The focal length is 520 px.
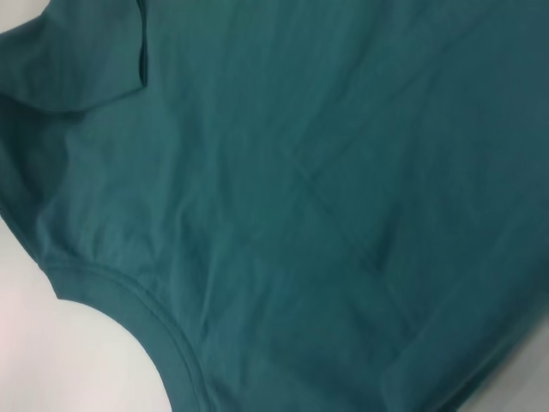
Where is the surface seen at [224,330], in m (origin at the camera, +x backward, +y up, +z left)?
(-0.277, -0.065, 0.030)

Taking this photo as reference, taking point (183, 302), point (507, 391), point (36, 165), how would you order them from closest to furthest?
point (507, 391), point (183, 302), point (36, 165)

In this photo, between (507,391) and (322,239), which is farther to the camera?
(322,239)

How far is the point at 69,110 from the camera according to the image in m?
0.413

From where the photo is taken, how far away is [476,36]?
0.225 meters

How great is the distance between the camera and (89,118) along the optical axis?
1.314ft

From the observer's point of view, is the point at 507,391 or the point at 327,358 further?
the point at 327,358

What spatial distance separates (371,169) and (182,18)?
0.635ft

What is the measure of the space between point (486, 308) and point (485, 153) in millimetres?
62

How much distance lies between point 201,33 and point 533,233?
242 mm

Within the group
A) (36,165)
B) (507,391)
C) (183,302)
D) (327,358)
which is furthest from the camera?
(36,165)

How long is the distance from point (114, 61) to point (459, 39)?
10.32 inches

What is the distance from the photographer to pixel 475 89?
0.220m

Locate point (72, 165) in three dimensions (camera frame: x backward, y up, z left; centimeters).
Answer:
(-40.2, 3.3, 15.9)

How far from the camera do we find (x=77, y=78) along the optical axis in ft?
1.357

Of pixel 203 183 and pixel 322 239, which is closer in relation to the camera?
pixel 322 239

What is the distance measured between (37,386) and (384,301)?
0.275m

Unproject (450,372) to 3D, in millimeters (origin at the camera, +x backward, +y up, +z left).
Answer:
(-202, -64, -66)

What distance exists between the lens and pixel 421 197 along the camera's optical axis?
0.224 m

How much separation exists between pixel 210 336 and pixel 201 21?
20.4cm

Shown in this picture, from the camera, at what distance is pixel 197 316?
0.951 feet

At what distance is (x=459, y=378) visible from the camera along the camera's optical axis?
7.90 inches

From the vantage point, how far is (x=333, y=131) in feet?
0.858
